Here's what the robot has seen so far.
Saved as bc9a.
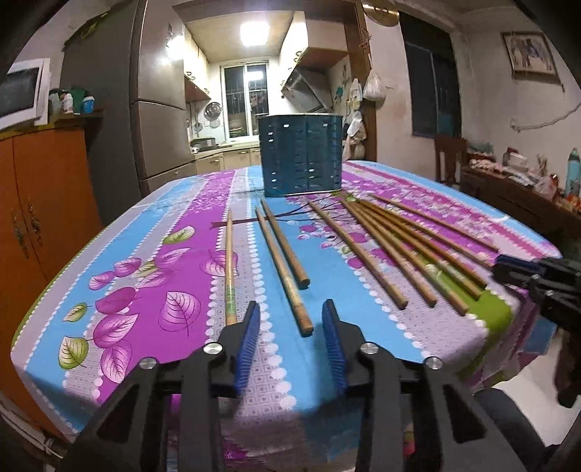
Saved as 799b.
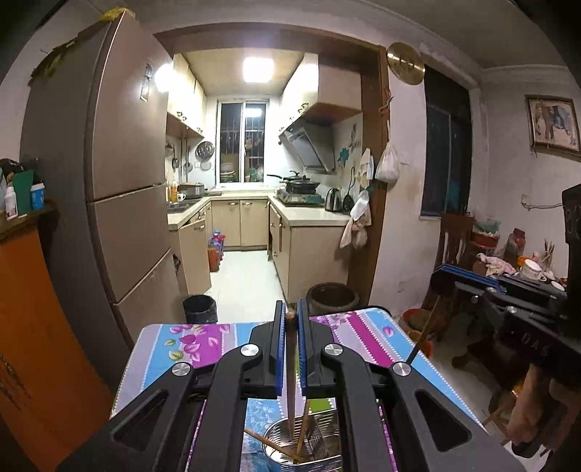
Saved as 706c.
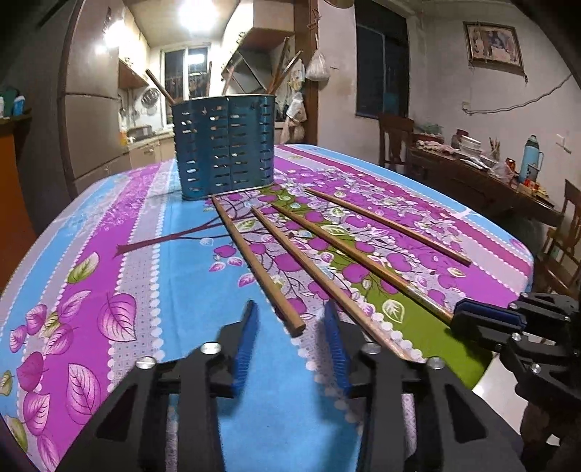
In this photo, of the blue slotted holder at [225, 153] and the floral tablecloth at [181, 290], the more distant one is the blue slotted holder.
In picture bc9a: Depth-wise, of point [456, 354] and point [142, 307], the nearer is point [456, 354].
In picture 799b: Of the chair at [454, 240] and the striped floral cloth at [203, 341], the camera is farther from the chair.
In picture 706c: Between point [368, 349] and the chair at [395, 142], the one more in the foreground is point [368, 349].
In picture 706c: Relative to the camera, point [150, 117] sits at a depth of 2433 mm.
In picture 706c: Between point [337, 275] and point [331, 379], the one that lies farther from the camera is point [337, 275].
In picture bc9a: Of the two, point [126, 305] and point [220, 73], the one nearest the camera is point [126, 305].
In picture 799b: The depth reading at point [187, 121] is 1868 mm.
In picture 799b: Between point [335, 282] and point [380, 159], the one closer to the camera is point [380, 159].
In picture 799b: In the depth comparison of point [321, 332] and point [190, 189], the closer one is point [321, 332].
